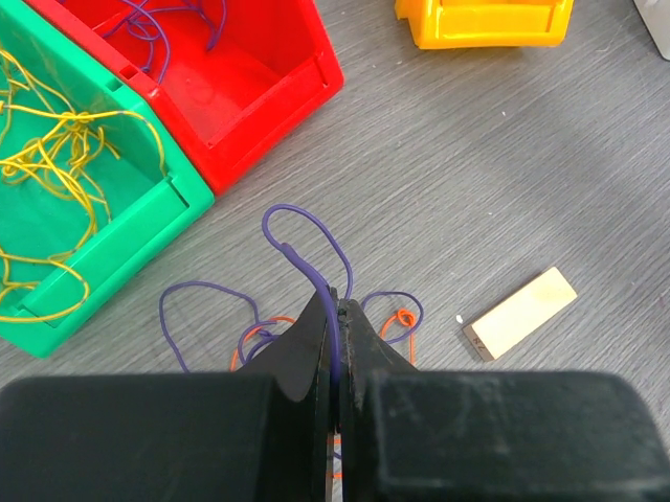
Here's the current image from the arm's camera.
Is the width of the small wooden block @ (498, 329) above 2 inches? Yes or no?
No

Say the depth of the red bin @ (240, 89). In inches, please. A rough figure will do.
Approximately 13 inches

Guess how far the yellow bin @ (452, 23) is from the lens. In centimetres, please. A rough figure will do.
Approximately 33 centimetres

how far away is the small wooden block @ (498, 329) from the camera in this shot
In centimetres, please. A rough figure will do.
Approximately 27 centimetres

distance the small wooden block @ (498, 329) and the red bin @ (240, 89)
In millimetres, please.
Approximately 239 millimetres

